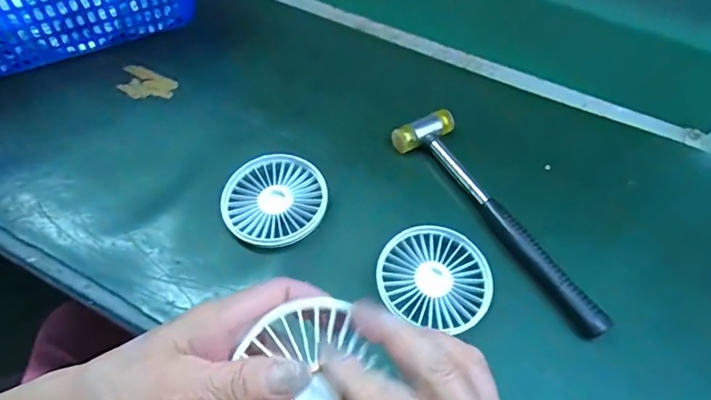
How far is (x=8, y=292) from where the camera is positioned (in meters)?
1.130

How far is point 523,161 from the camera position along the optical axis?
1.568 feet

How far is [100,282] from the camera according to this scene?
0.374 m

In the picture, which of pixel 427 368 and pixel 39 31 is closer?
pixel 427 368

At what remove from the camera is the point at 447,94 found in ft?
1.744

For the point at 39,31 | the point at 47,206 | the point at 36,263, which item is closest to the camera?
the point at 36,263

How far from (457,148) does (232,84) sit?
24.8 cm

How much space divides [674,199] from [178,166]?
0.464m

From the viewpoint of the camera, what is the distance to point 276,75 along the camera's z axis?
0.521 m

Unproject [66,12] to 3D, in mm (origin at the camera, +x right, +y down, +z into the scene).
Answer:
(-280, -181, 463)

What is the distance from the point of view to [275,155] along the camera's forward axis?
43.3 cm

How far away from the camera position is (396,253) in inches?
15.23

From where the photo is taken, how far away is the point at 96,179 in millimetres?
438

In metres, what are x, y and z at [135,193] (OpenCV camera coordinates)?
(-0.197, -0.006, 0.430)

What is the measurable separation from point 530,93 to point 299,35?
276 millimetres

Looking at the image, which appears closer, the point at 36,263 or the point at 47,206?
the point at 36,263

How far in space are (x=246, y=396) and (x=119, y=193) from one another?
284mm

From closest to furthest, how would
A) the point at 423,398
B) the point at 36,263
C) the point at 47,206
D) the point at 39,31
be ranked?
the point at 423,398 < the point at 36,263 < the point at 47,206 < the point at 39,31

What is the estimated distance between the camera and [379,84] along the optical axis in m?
0.537

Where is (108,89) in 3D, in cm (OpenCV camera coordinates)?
(-25.7, -11.5, 49.8)

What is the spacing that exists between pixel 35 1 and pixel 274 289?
1.264ft

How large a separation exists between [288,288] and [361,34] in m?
0.415

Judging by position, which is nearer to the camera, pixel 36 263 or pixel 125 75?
pixel 36 263
